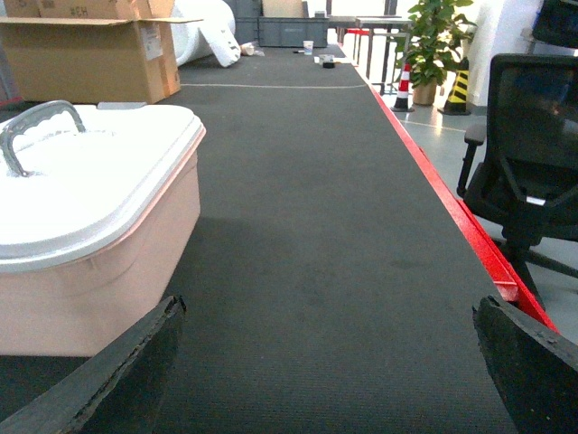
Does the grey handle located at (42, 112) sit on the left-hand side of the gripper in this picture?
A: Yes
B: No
A: Yes

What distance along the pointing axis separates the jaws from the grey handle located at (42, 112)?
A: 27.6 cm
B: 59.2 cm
A: 27.6 cm

